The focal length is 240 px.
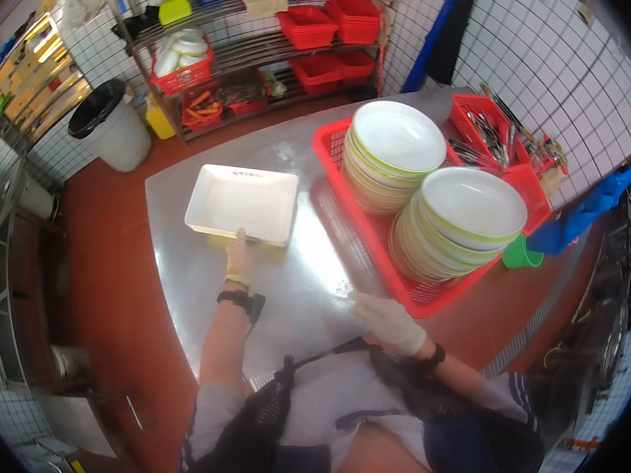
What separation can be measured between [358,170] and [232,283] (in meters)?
0.40

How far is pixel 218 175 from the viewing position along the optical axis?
639mm

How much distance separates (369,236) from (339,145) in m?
0.33

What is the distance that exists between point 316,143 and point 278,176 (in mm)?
147

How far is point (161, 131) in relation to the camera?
1.45 metres

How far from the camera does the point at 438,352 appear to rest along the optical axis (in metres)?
0.39

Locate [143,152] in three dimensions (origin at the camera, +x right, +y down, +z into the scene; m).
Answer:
(-1.319, -0.628, 1.436)

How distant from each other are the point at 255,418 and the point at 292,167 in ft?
2.31

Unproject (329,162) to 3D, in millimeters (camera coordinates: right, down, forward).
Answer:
(37, -188, 599)

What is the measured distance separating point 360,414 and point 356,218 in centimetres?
42.1

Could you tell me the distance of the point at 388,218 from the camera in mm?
657

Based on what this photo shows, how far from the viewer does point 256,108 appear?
1.62 m

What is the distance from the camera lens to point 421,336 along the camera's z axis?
39.6 centimetres

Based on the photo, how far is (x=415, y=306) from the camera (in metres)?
0.51

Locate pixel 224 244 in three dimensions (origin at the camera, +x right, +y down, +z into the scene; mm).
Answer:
(-230, 23, 586)

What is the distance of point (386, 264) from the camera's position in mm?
528

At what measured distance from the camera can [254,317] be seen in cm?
50.9
